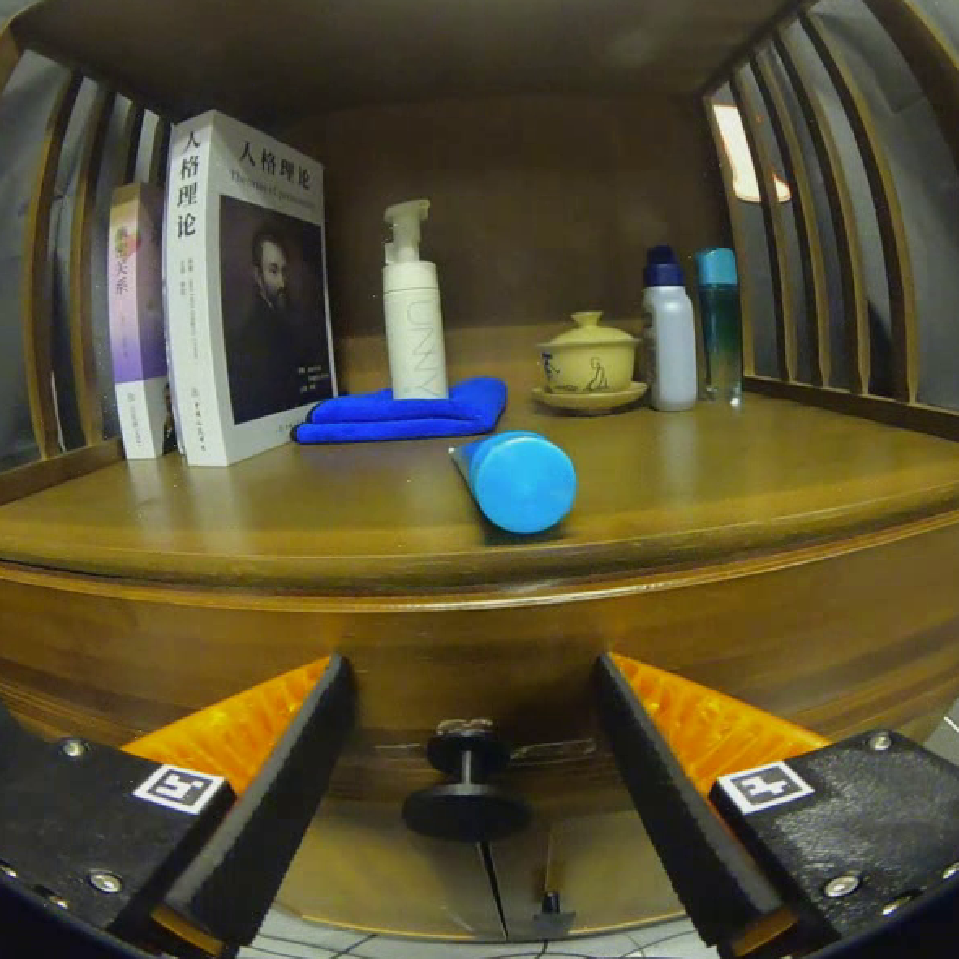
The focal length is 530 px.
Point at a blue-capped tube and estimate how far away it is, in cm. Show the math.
Location: (520, 479)
Edges: (476, 502), (568, 456)
Apparent span = sqrt((568 - 476)^2 + (502 - 456)^2) = 103 px
Physical span: about 3.1 cm
Depth = focal length * physical span / apparent span = 530 * 3.1 / 103 = 16.0 cm
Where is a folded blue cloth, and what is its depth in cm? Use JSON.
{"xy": [403, 412], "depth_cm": 34.6}
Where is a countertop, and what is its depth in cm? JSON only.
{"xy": [752, 474], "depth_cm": 20.0}
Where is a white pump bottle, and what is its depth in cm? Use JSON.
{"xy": [412, 312], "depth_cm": 38.2}
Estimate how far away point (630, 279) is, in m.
0.48
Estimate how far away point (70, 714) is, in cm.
14.8
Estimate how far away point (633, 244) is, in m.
0.47
